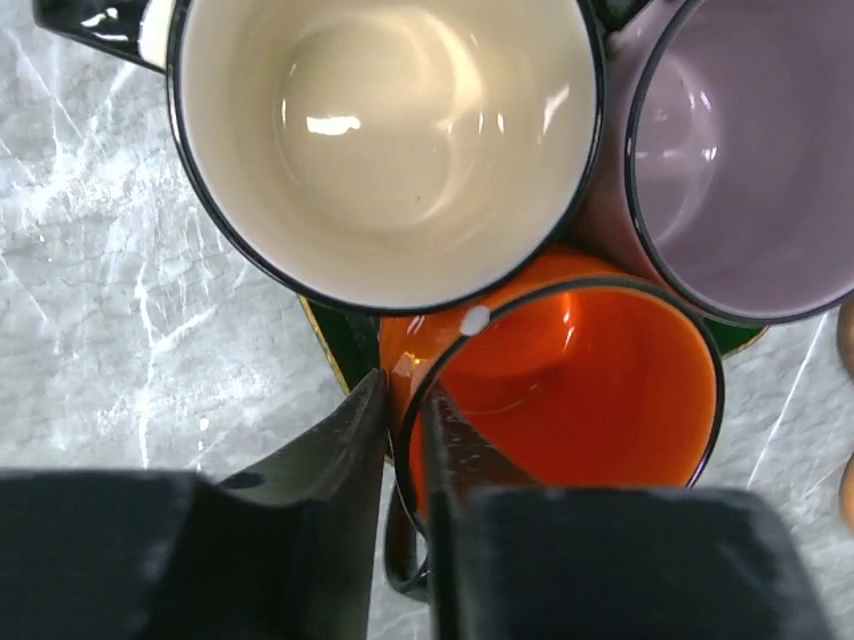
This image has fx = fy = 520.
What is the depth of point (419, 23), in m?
0.154
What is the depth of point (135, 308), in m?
0.197
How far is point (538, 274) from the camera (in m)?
0.124
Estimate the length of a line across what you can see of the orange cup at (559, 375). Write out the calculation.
Physical span ≈ 8.4 cm
Edge pixels: (392, 401), (716, 352)
Apparent span = √((716 - 392)² + (401 - 352)²) = 328 px
